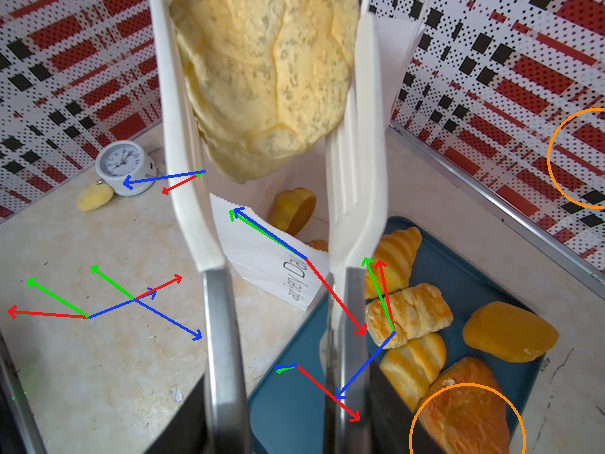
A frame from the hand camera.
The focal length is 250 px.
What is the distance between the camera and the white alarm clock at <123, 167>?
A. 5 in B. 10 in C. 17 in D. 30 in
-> C
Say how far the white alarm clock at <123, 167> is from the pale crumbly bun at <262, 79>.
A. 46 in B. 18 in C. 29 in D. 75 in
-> B
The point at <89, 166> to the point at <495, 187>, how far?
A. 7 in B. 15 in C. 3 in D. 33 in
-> D
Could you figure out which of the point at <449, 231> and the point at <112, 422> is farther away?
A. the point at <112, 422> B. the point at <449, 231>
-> B
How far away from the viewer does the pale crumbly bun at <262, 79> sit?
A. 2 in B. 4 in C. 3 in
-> B
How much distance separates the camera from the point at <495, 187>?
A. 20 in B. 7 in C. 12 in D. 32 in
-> A
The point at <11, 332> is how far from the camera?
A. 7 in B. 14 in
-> B
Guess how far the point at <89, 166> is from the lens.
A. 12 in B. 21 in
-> B
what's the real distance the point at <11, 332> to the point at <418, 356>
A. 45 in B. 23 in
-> B
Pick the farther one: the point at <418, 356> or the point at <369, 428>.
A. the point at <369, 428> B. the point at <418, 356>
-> B
